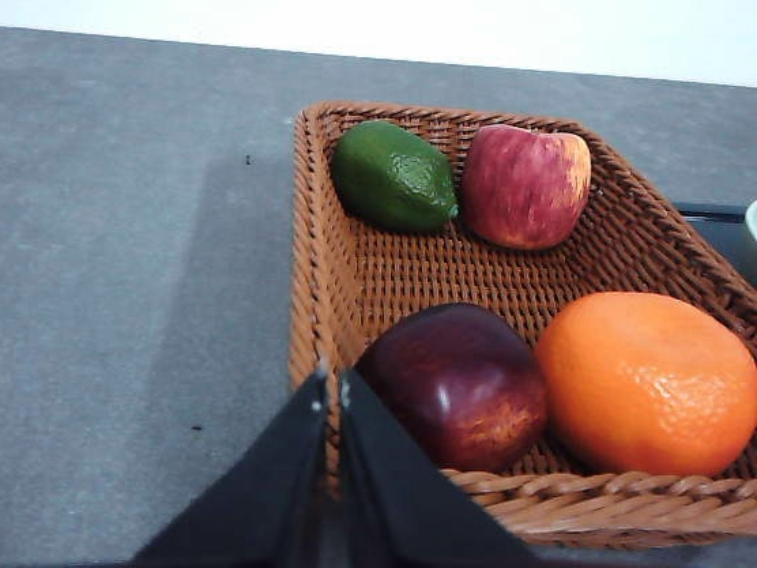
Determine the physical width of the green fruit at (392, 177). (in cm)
The width of the green fruit at (392, 177) is 5.8 centimeters.
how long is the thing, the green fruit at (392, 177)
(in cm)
The physical length of the green fruit at (392, 177) comes to roughly 8.4 centimeters.
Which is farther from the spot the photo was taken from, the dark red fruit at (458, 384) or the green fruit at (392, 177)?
Checking the dark red fruit at (458, 384) against the green fruit at (392, 177), the farther from the camera turns out to be the green fruit.
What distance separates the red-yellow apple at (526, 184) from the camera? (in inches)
The distance between the lens and the red-yellow apple at (526, 184) is 13.1 inches.
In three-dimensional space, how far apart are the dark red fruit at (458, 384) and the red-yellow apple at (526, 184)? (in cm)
A string stretched from the dark red fruit at (458, 384) to the red-yellow apple at (526, 184) would measure 16.6 centimeters.
